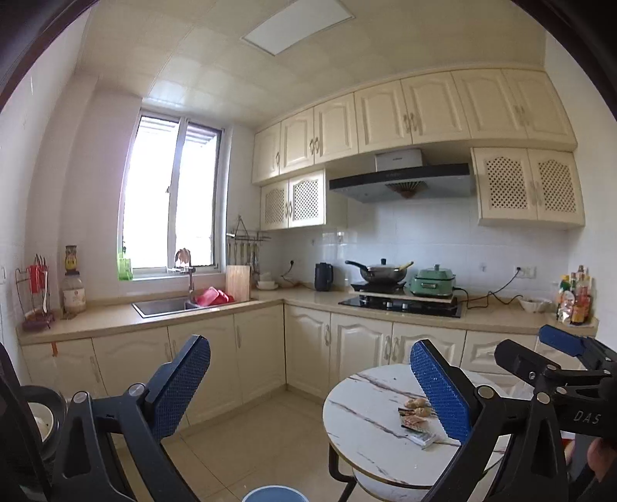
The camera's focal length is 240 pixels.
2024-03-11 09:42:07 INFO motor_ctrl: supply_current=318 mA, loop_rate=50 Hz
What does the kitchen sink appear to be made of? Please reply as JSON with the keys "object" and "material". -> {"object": "kitchen sink", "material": "metal, probably stainless steel"}
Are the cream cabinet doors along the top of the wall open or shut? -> They are shut.
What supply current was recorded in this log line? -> The log line recorded a supply current of 318 mA.
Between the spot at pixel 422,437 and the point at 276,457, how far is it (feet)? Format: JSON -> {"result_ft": 3.6}
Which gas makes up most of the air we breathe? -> Nitrogen
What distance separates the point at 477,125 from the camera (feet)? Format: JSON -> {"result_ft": 3.3}
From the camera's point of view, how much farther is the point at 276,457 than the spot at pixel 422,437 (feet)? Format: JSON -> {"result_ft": 2.3}
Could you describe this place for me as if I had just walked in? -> This is a bright kitchen with cream cabinets running around an L-shaped counter and a tall window over the sink. A dark range hood hangs above a stove with a pan and a green pot near it, and a round marble-patterned table stands in front. Black gripper arms with blue pads reach in from the lower edges of the view.
